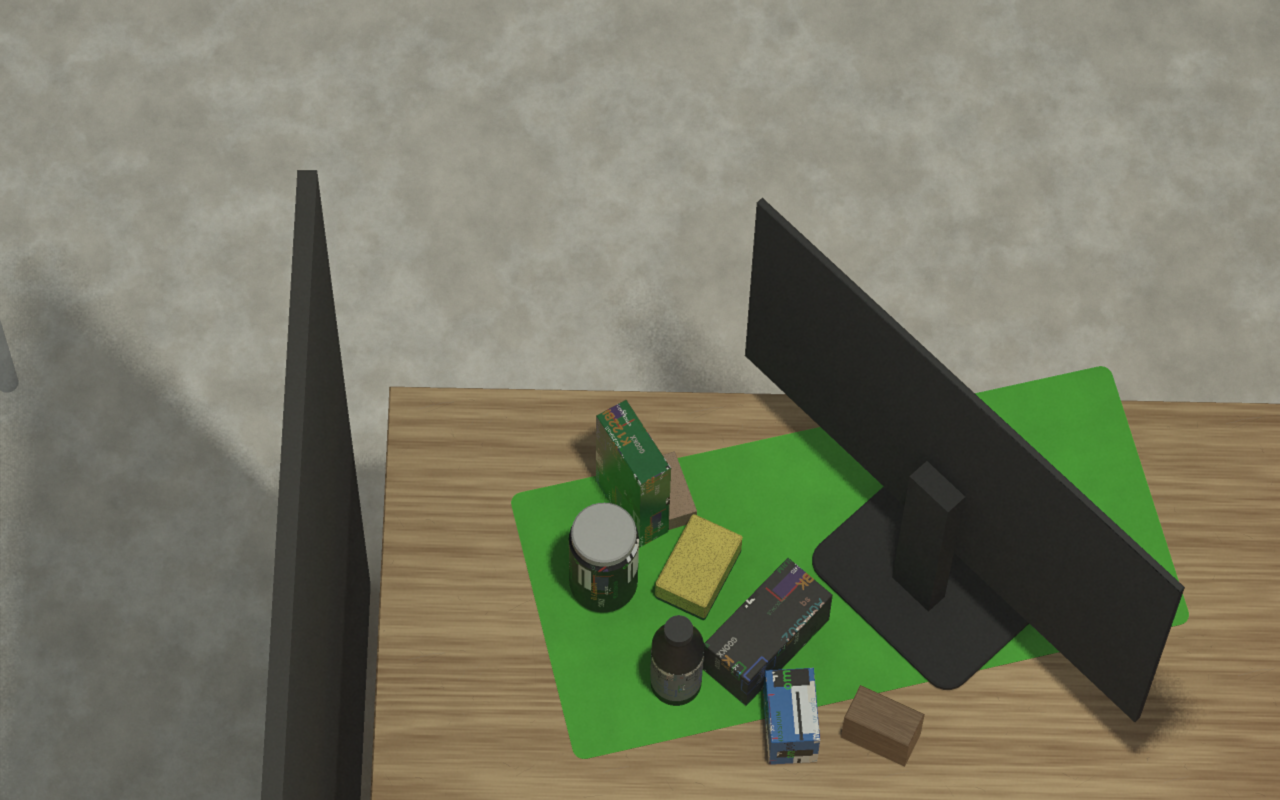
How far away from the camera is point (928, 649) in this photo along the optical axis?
4.404 meters

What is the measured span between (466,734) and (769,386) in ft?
3.229

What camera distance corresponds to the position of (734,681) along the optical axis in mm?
4351

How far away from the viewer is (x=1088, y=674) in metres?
4.255

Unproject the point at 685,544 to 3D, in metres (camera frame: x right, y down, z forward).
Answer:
(0.049, 0.155, 4.419)

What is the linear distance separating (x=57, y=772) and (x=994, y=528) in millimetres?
1370

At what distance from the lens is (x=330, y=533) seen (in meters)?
4.385

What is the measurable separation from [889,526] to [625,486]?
0.303m

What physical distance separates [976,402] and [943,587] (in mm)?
439

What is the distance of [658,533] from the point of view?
4.455 metres

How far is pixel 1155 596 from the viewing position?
13.041ft

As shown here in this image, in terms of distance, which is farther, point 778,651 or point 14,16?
point 14,16

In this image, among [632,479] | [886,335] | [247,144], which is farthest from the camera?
[247,144]

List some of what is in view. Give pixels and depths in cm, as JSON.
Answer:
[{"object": "bottle", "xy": [677, 661], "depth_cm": 428.0}, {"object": "box", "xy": [633, 471], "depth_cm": 431.1}]

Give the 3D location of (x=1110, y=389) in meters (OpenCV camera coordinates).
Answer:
(0.519, -0.012, 4.547)

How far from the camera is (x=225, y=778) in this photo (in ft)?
16.354

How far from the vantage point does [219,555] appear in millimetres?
5107

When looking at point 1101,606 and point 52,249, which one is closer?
point 1101,606
